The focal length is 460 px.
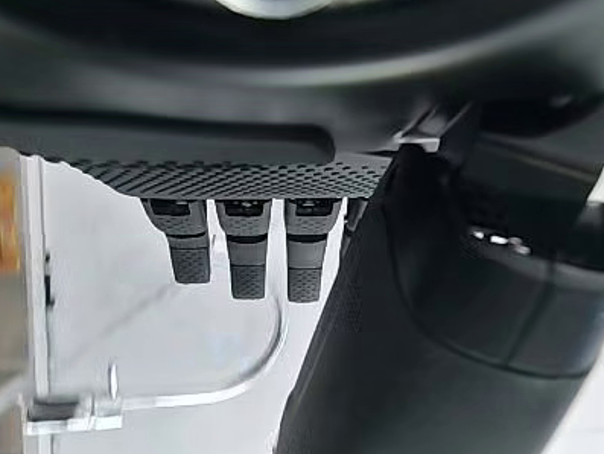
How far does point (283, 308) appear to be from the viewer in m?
0.694

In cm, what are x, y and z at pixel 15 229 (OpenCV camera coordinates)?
(-32.3, 0.3, 50.9)

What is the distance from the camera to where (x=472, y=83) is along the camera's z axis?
0.187 ft

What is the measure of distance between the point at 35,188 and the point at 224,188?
532mm

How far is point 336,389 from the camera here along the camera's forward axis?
7.2cm

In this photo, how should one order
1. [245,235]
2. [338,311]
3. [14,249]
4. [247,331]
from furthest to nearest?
[247,331] → [14,249] → [245,235] → [338,311]

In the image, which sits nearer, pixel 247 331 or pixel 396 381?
pixel 396 381

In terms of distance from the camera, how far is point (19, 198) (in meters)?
0.515

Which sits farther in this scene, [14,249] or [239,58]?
[14,249]

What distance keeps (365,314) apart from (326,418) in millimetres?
21

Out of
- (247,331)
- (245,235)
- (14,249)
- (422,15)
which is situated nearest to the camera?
(422,15)

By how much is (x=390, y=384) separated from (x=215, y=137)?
0.044m

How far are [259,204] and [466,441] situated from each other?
10.2cm

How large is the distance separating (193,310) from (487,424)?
620mm

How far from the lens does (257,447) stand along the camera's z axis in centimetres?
67.0

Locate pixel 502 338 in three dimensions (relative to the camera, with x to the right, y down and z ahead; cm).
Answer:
(2.6, 1.5, 6.0)

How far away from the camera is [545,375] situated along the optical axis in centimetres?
6.2

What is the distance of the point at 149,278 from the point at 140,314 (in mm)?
53

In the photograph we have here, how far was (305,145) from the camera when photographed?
0.066m

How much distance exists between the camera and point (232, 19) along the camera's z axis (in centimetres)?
5.4

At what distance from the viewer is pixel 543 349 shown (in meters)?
0.060

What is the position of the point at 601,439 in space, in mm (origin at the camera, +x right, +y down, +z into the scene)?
(440, 312, 661)
